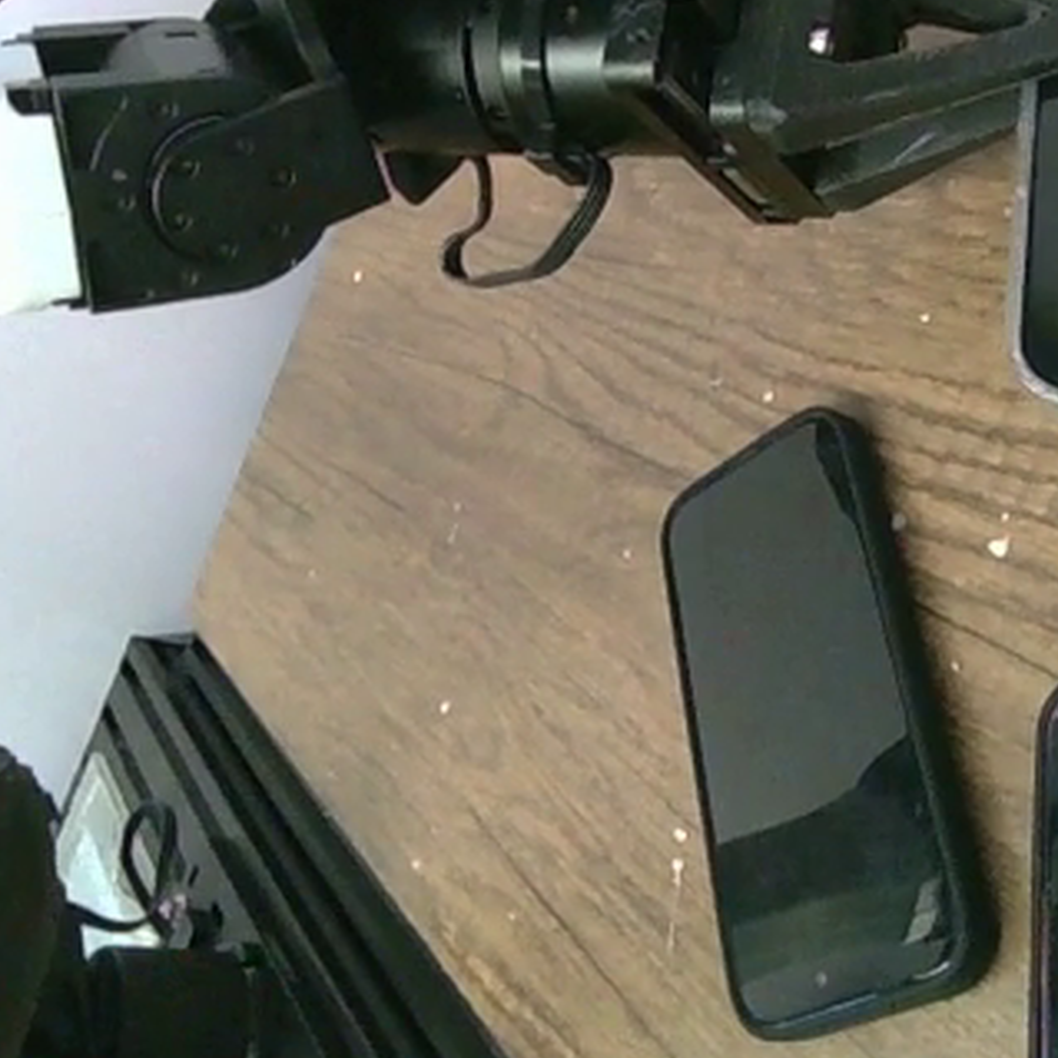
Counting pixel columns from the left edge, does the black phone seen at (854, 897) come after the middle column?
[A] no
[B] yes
B
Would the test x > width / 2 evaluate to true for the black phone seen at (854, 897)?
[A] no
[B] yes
B
